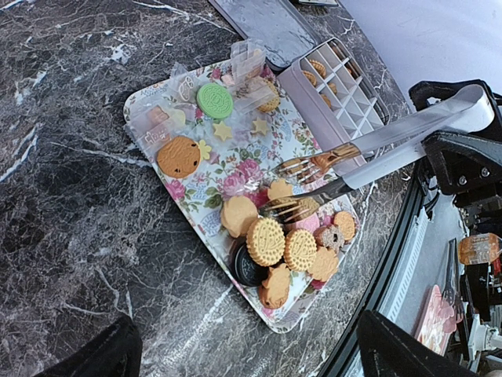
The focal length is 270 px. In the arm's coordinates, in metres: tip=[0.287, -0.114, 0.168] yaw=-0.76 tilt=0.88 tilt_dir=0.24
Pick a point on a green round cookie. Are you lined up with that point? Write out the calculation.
Green round cookie: at (215, 101)
Where the gripper would land if lowered straight down: (153, 294)
Gap right in the picture ≈ 0.048 m
Gap up in the picture ≈ 0.199 m
Picture right, in the arm's axes = (cos(yaw), sin(yaw)) = (cos(-0.76), sin(-0.76)) = (0.725, -0.689)
Picture up, in the arm's axes = (-sin(yaw), cos(yaw)) = (0.689, 0.725)
Move = gap right * picture right + gap up * picture up = 0.048 * (0.725, -0.689) + 0.199 * (0.689, 0.725) = (0.172, 0.111) m
New position = tip + move = (0.287, -0.114) + (0.172, 0.111) = (0.459, -0.003) m
Distance to move = sqrt(0.172^2 + 0.111^2) = 0.205 m
Lined up (within 0.02 m)? 0.205 >= 0.02, so no
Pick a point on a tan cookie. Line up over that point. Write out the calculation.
Tan cookie: at (239, 212)
Where the gripper would land if lowered straight down: (153, 294)
Gap right in the picture ≈ 0.078 m
Gap up in the picture ≈ 0.079 m
Picture right, in the arm's axes = (cos(yaw), sin(yaw)) = (cos(-0.76), sin(-0.76)) = (0.725, -0.689)
Picture up, in the arm's axes = (-sin(yaw), cos(yaw)) = (0.689, 0.725)
Move = gap right * picture right + gap up * picture up = 0.078 * (0.725, -0.689) + 0.079 * (0.689, 0.725) = (0.111, 0.004) m
New position = tip + move = (0.287, -0.114) + (0.111, 0.004) = (0.398, -0.110) m
Distance to move = sqrt(0.111^2 + 0.004^2) = 0.111 m
Already lined up (within 0.02 m)? 0.111 >= 0.02, so no
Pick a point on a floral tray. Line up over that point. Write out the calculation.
Floral tray: at (241, 160)
Where the gripper would land if lowered straight down: (153, 294)
Gap right in the picture ≈ 0.088 m
Gap up in the picture ≈ 0.141 m
Picture right, in the arm's axes = (cos(yaw), sin(yaw)) = (cos(-0.76), sin(-0.76)) = (0.725, -0.689)
Picture up, in the arm's axes = (-sin(yaw), cos(yaw)) = (0.689, 0.725)
Move = gap right * picture right + gap up * picture up = 0.088 * (0.725, -0.689) + 0.141 * (0.689, 0.725) = (0.161, 0.042) m
New position = tip + move = (0.287, -0.114) + (0.161, 0.042) = (0.448, -0.072) m
Distance to move = sqrt(0.161^2 + 0.042^2) = 0.166 m
Already lined up (within 0.02 m)? 0.166 >= 0.02, so no
